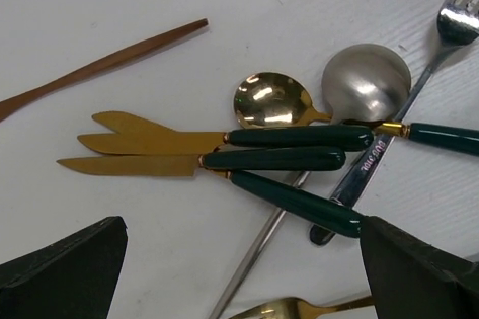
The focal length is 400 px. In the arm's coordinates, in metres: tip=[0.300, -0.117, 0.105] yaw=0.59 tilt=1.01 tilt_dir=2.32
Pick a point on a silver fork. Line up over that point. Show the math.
Silver fork: at (465, 18)
Where the gripper would land: (282, 222)
Error right in the image ~ 0.101 m
Error up in the image ~ 0.107 m
Image right, in the arm's axes = (cos(yaw), sin(yaw)) = (cos(0.59), sin(0.59)) = (0.831, 0.556)
Image up, in the arm's axes = (-sin(yaw), cos(yaw)) = (-0.556, 0.831)
Move = error right * image right + error up * image up = 0.101 * (0.831, 0.556) + 0.107 * (-0.556, 0.831) = (0.024, 0.145) m
Goal = tip + move = (0.300, -0.117) + (0.024, 0.145) = (0.324, 0.028) m
Distance to move = sqrt(0.024**2 + 0.145**2) = 0.147 m
Lined up before moving (within 0.02 m)? 0.147 >= 0.02, so no
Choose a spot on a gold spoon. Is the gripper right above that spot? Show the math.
Gold spoon: at (270, 99)
Where the gripper would land: (282, 222)
Error right in the image ~ -0.003 m
Error up in the image ~ 0.069 m
Image right, in the arm's axes = (cos(yaw), sin(yaw)) = (cos(0.59), sin(0.59)) = (0.831, 0.556)
Image up, in the arm's axes = (-sin(yaw), cos(yaw)) = (-0.556, 0.831)
Move = error right * image right + error up * image up = -0.003 * (0.831, 0.556) + 0.069 * (-0.556, 0.831) = (-0.041, 0.056) m
Goal = tip + move = (0.300, -0.117) + (-0.041, 0.056) = (0.259, -0.061) m
Distance to move = sqrt((-0.041)**2 + 0.056**2) = 0.069 m
Lined up (within 0.02 m)? 0.069 >= 0.02, so no
